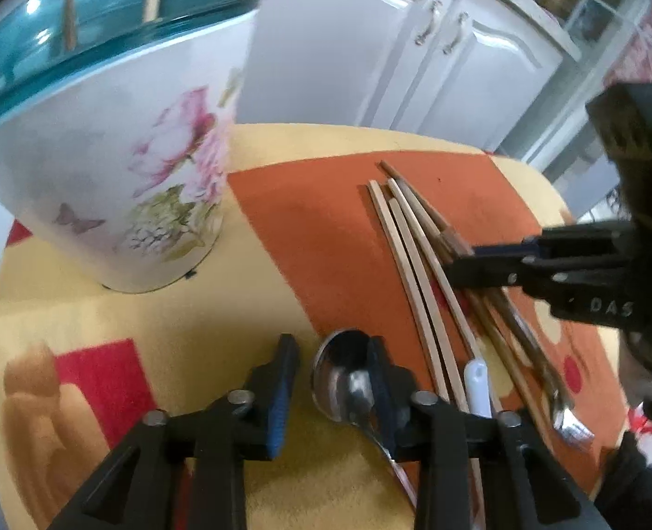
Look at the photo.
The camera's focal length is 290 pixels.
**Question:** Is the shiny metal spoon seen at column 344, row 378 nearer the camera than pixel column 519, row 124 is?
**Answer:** Yes.

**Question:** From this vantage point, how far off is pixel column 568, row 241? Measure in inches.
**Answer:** About 5.1 in.

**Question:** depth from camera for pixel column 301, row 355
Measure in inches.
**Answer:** About 4.9 in.

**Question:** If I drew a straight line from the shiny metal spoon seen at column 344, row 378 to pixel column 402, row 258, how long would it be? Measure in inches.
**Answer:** About 3.1 in.

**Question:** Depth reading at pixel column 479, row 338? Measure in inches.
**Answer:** About 5.9 in.

